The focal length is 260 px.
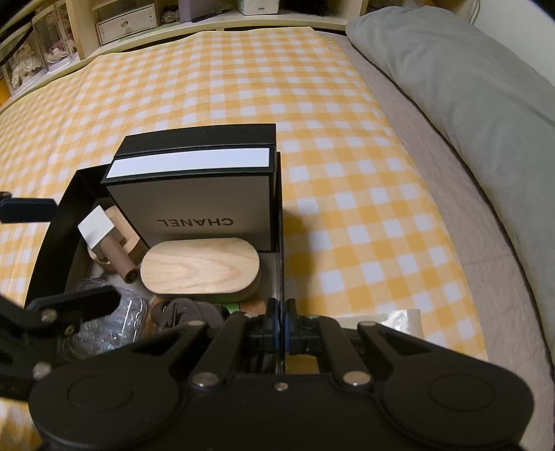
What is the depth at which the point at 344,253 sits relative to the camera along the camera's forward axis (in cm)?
22.5

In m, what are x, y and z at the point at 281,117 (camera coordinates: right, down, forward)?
(-0.002, -0.157, 0.306)

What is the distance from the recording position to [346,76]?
0.370m

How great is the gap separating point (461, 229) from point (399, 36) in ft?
1.263

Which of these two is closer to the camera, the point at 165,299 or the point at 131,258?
the point at 165,299

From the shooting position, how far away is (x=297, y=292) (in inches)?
8.18

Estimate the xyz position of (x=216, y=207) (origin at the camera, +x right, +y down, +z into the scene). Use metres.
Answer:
(-0.044, -0.021, 0.164)

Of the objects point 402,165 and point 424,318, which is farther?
point 402,165

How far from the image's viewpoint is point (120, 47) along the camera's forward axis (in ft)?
1.293

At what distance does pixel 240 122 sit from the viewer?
0.298 metres

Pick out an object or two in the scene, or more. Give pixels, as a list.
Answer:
- black tray (279,242)

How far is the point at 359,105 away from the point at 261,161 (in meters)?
0.275

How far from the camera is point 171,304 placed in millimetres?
129

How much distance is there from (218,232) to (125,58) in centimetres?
53.9

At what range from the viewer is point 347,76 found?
14.63 inches

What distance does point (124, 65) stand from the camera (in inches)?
14.60

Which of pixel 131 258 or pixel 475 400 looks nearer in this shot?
pixel 475 400
